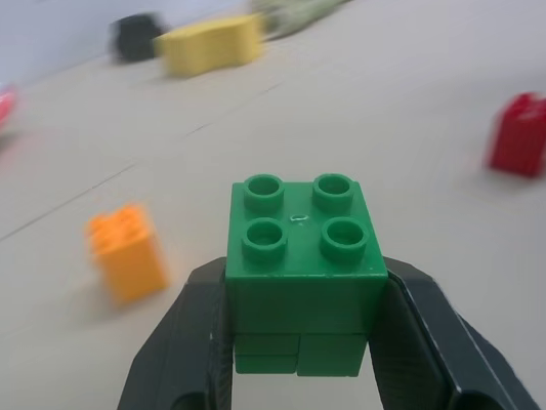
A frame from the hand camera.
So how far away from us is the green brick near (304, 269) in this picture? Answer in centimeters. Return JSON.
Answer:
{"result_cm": 7.5}
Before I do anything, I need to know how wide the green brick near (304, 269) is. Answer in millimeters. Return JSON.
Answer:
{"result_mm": 30}
